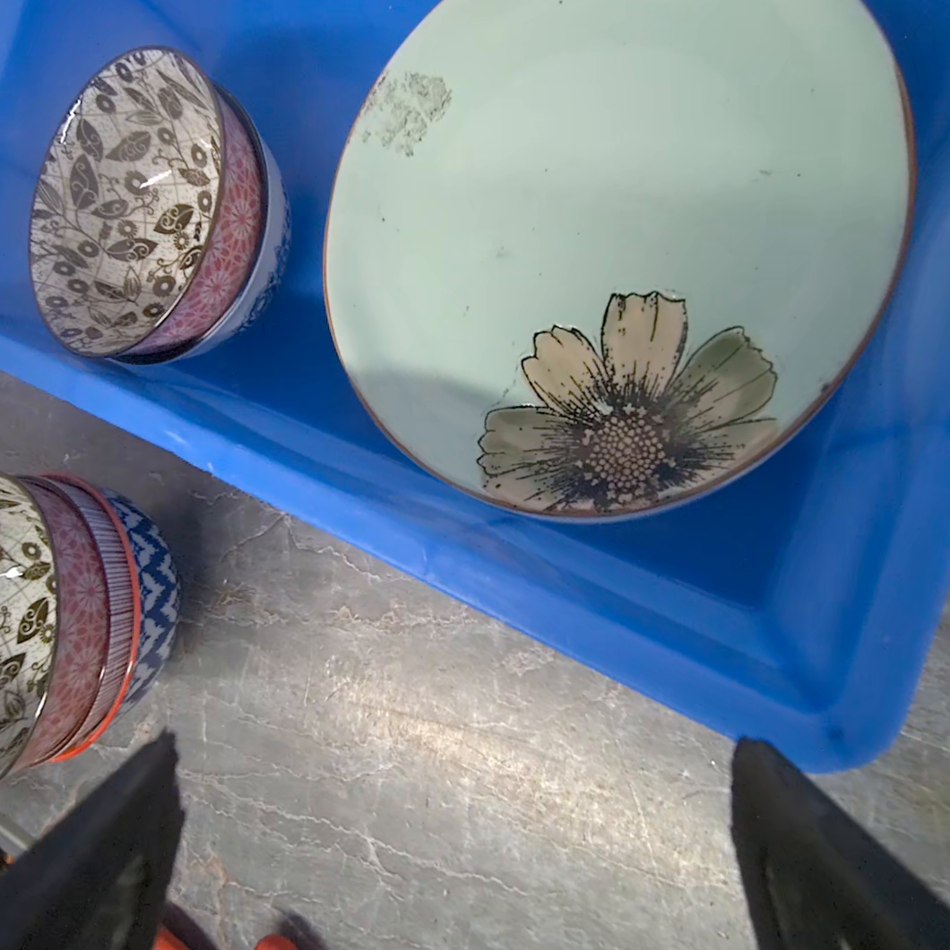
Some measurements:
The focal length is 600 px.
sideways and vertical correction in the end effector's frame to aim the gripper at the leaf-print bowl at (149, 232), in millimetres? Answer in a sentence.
To center the leaf-print bowl at (149, 232) on the tool axis, the gripper moves 144 mm left and 37 mm up.
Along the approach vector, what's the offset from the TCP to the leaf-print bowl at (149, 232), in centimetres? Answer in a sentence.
In the pointing direction, the distance still to close between the jaws and the leaf-print bowl at (149, 232) is 24.0 cm.
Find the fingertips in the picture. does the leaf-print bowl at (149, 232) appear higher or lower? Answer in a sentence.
The leaf-print bowl at (149, 232) is higher in the picture.
